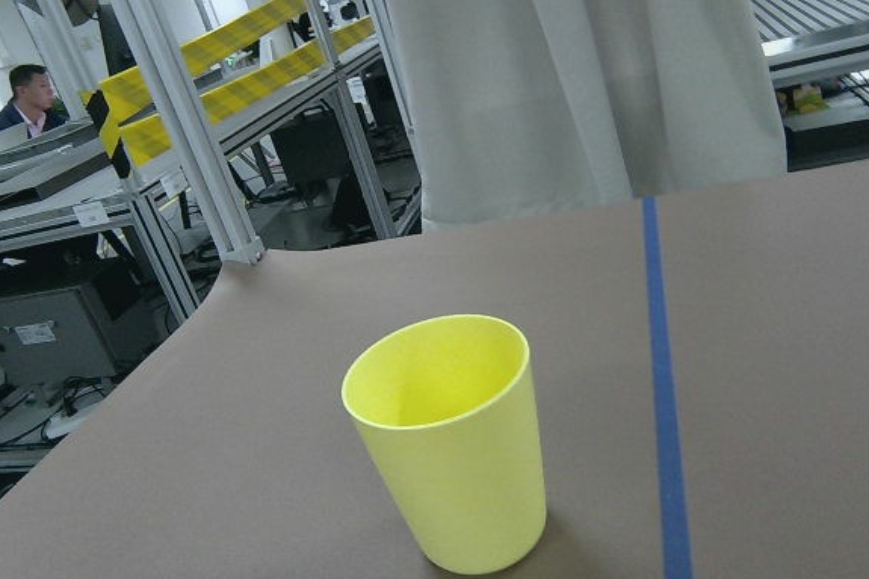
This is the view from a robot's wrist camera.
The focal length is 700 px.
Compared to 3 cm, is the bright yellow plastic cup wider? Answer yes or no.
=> yes
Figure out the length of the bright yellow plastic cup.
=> 10.5 cm
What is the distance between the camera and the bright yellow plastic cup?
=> 32.7 cm
